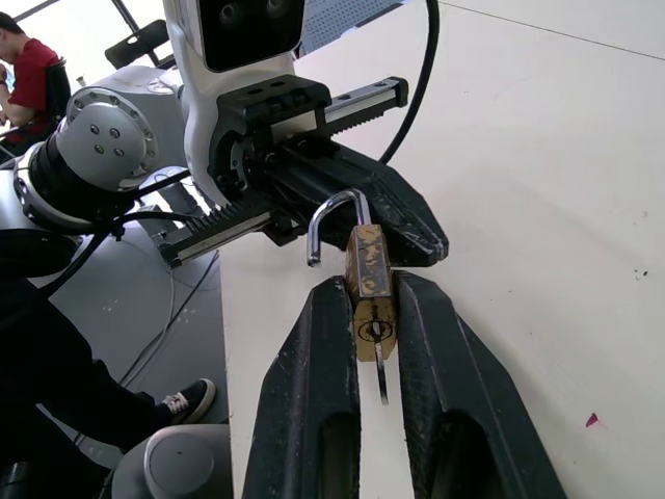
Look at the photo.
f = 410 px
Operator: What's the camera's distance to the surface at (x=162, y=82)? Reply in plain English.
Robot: 217 millimetres from the camera.
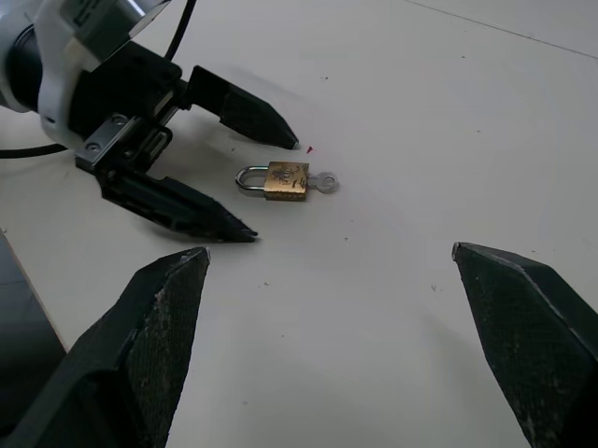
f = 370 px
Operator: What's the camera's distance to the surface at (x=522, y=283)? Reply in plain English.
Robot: 72 millimetres from the camera.
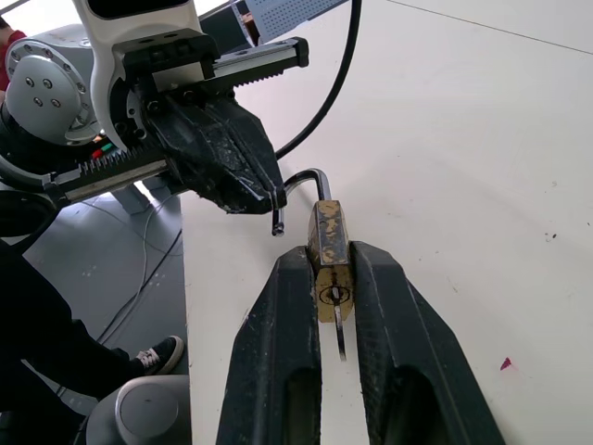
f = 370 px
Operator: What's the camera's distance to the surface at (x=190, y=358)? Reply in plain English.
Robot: 230 millimetres from the camera.
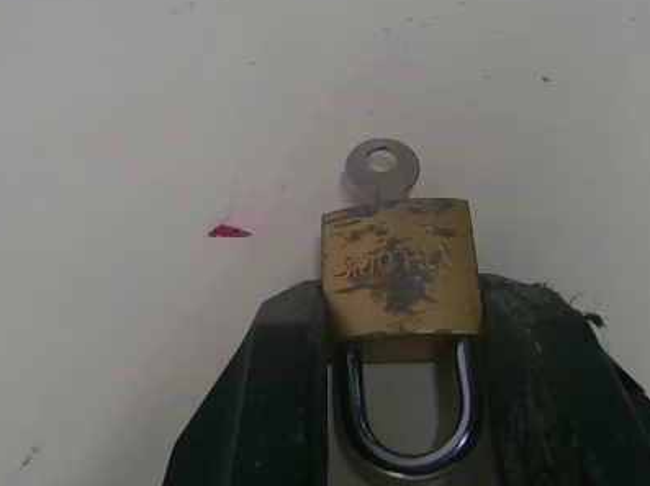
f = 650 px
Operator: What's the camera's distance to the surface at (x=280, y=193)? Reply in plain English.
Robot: 118 millimetres from the camera.
